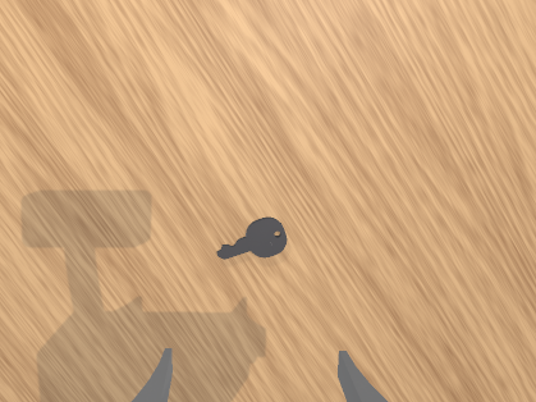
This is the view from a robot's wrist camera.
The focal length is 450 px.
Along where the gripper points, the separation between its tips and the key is 0.114 metres.
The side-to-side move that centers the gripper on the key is 0.009 metres to the right.
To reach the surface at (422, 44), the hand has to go right.
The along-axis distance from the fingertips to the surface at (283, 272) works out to 0.118 metres.
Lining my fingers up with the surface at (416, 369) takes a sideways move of 0.110 metres to the right.
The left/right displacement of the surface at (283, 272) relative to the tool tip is 0.025 metres to the right.
